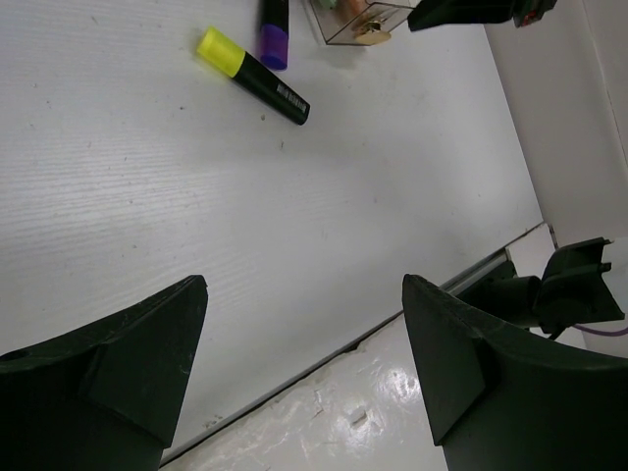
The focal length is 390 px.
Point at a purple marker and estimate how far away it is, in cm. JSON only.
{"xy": [273, 33], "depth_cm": 32.7}
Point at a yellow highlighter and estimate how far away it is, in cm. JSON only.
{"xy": [217, 48], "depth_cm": 28.5}
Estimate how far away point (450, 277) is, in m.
0.46
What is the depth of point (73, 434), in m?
0.07
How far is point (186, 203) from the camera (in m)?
0.26
